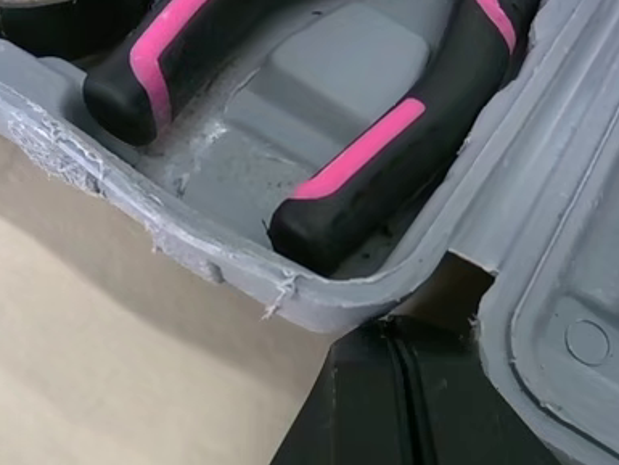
The pliers at (359,174) lies at roughly 9.5 cm from the camera.
In this image, the depth of the spot at pixel (341,140) is roughly 11.4 cm.
Seen from the camera, the tool case at (232,263) lies at a depth of 8.7 cm.
From the viewpoint of this photo, the spot at pixel (23,190) is 11.3 cm away.
The spot at pixel (542,66) lies at a distance from the tool case at (232,263) of about 6.7 cm.
The actual distance between the spot at pixel (487,69) and the pliers at (359,174) is close to 3.6 cm.
Given the spot at pixel (557,356) and the spot at pixel (542,66), the farther one from the lens is the spot at pixel (542,66).
